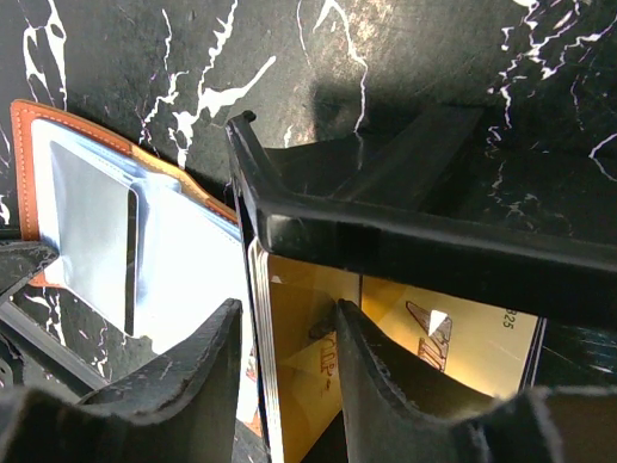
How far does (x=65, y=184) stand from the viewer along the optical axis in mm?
200

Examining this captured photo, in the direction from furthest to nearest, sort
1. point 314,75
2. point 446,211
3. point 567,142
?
point 314,75, point 567,142, point 446,211

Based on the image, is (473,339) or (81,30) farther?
(81,30)

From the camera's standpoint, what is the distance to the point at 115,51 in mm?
175

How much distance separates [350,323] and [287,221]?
5.3cm

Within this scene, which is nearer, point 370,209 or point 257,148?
point 370,209

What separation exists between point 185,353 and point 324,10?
3.99 inches

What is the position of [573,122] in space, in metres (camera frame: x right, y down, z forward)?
(0.067, -0.027, 0.120)

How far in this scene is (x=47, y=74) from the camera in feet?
0.643

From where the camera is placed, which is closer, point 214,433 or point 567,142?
point 214,433

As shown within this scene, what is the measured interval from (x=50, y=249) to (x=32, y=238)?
0.011m

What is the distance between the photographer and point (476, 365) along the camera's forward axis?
0.149 metres

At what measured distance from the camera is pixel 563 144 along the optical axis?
12.3 cm

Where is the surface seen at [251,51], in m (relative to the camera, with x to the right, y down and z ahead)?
(-0.018, -0.057, 0.150)

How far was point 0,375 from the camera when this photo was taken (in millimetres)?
346

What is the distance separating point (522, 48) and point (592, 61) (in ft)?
0.053

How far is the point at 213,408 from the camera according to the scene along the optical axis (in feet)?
0.293

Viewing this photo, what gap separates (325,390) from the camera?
0.151 meters

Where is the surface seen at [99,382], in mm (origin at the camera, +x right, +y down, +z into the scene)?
(-137, 99, 297)

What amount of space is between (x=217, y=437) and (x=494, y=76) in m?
0.110

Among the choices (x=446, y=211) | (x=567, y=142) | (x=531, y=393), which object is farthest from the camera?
(x=567, y=142)

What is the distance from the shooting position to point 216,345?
102mm

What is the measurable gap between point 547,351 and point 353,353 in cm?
7.8
